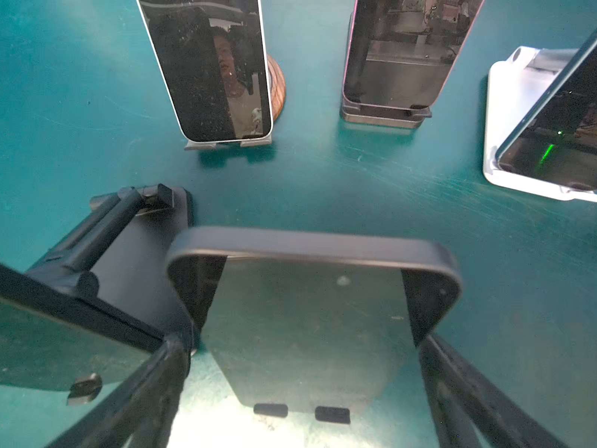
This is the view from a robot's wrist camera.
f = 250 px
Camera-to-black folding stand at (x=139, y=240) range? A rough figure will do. Close to 8 inches.
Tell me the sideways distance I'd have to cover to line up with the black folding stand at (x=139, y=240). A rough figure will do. Best guess: 5 inches to the left.
